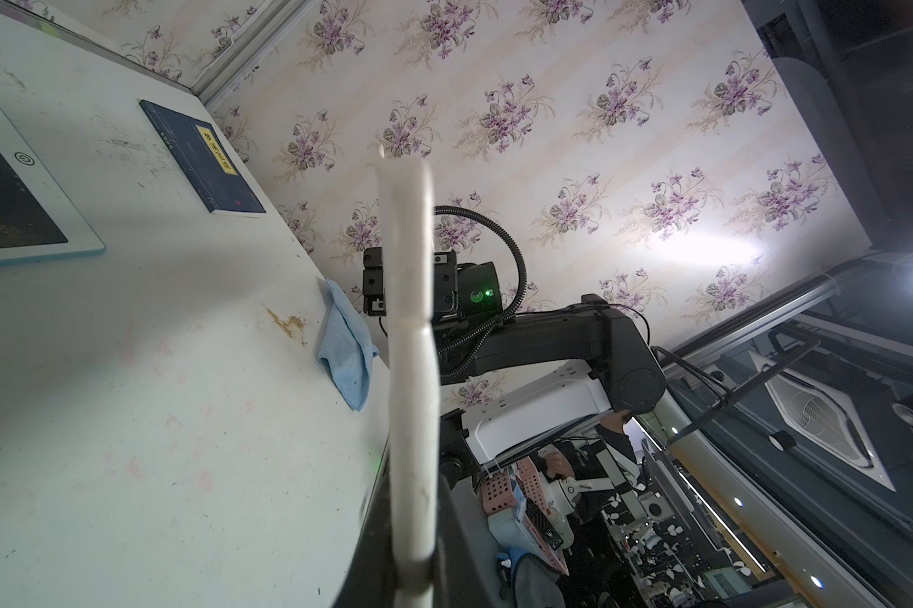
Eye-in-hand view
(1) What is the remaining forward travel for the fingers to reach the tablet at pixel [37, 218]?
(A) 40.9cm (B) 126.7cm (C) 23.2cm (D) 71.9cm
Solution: C
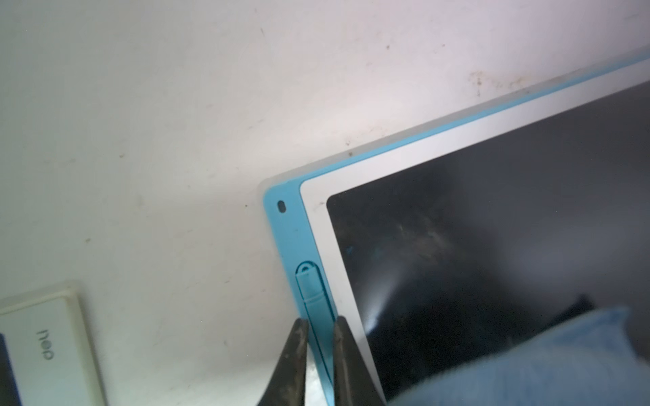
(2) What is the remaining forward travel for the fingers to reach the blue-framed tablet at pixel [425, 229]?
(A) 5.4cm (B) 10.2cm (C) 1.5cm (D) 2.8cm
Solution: C
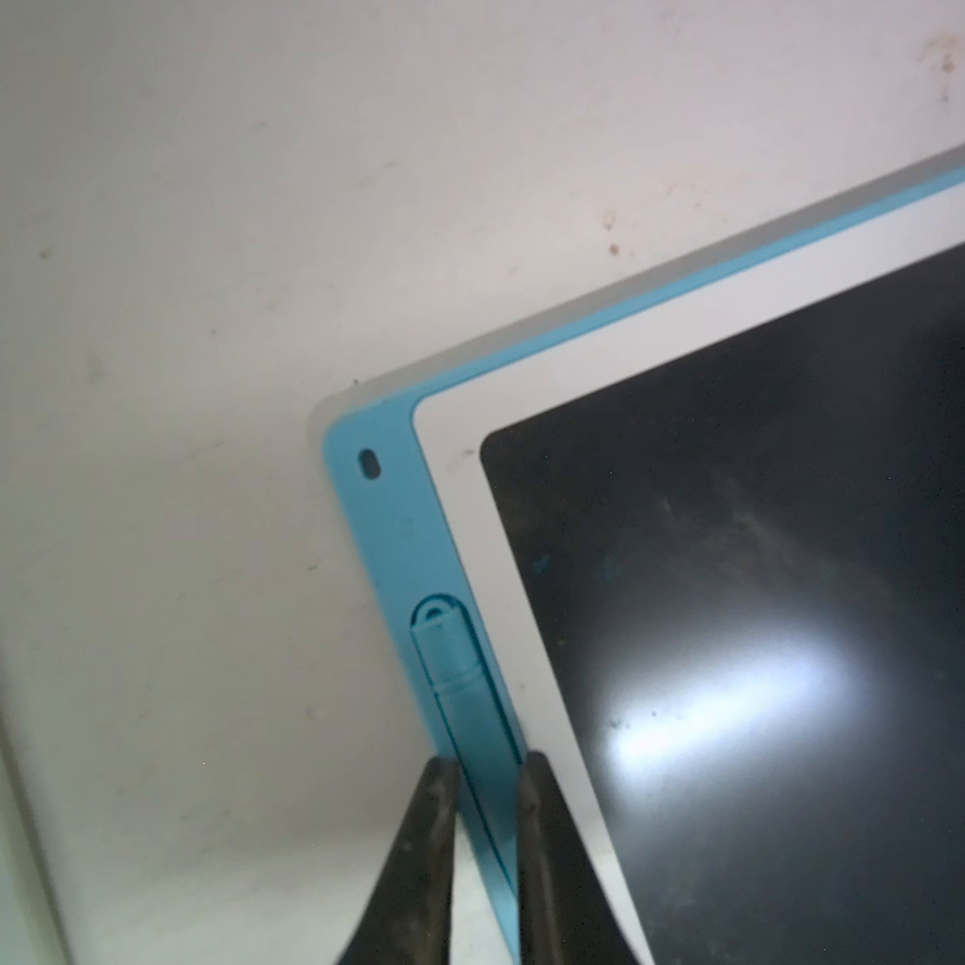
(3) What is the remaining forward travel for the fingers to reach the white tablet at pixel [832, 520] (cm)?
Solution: 1.7cm
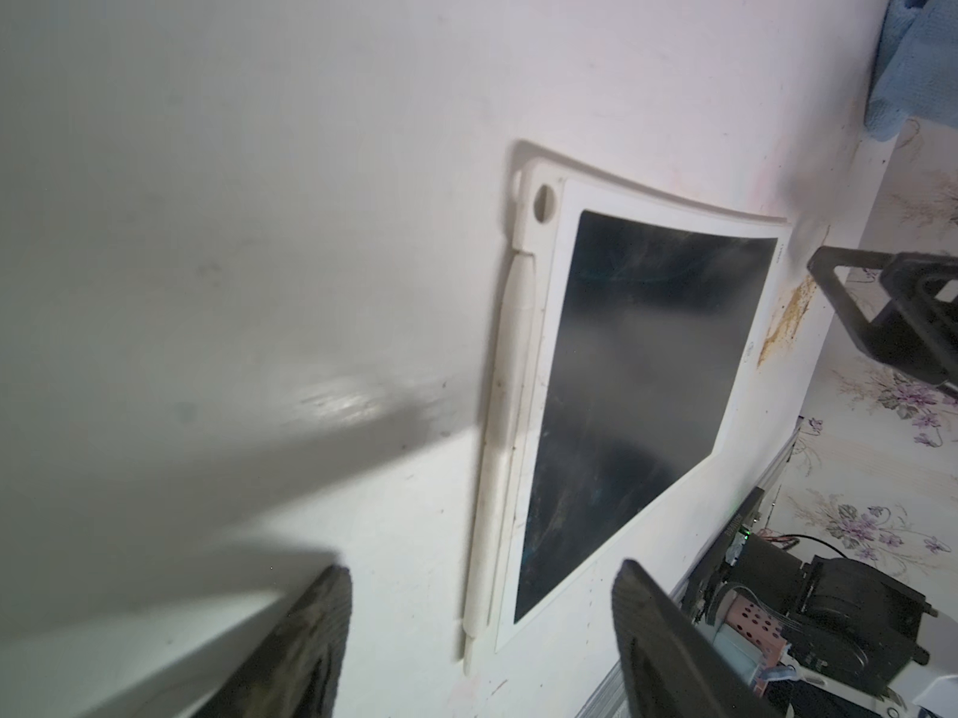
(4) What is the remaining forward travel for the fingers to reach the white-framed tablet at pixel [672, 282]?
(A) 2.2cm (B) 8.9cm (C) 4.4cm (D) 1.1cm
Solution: B
